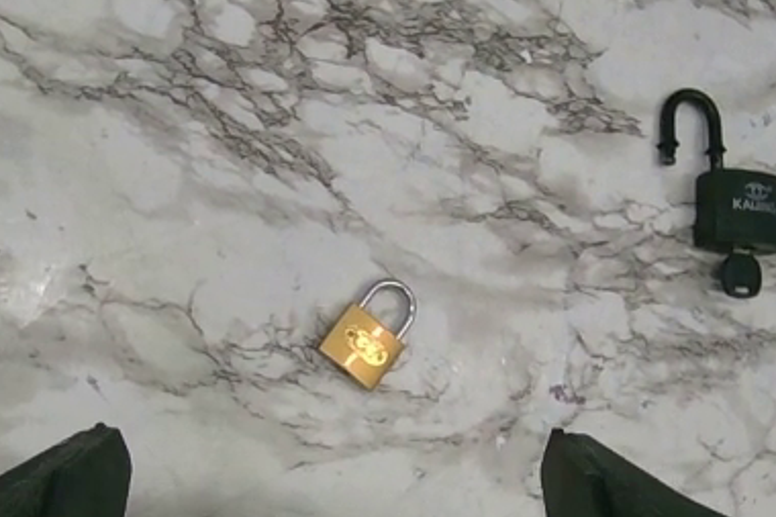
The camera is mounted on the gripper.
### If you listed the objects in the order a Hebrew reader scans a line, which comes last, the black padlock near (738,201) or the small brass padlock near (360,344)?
the small brass padlock

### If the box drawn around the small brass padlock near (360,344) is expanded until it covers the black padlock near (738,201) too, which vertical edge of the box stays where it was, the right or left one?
left

